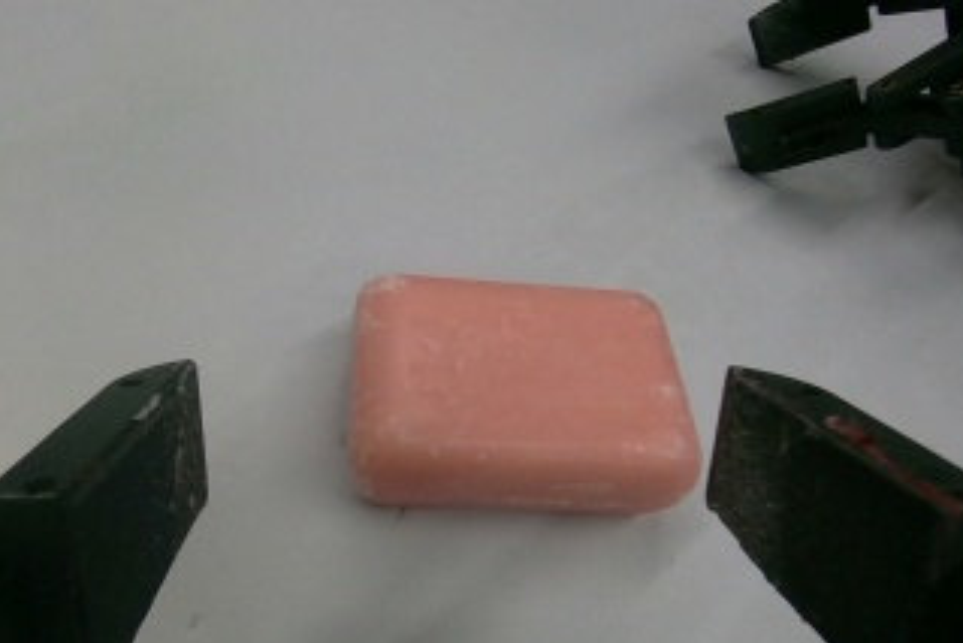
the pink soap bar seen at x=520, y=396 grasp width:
7.5 centimeters.
